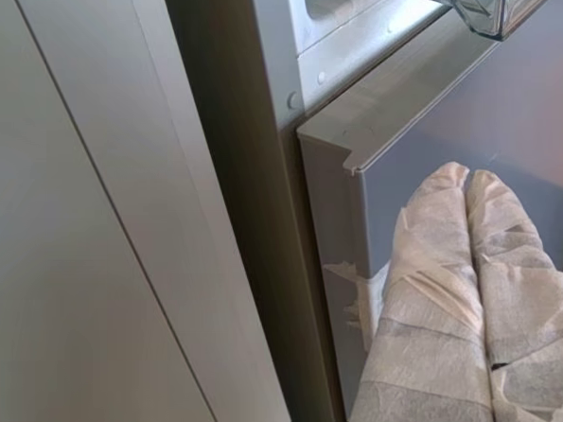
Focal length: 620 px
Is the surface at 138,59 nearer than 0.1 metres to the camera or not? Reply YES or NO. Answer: NO.
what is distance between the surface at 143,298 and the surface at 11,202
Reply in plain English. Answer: Approximately 0.109 metres.
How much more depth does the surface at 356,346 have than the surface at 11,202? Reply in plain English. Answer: 0.206 metres.
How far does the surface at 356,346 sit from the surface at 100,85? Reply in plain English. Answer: That's roughly 0.296 metres.
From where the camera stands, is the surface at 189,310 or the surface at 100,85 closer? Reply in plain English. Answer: The surface at 100,85 is nearer.
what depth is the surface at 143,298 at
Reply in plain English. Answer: About 0.388 metres from the camera.
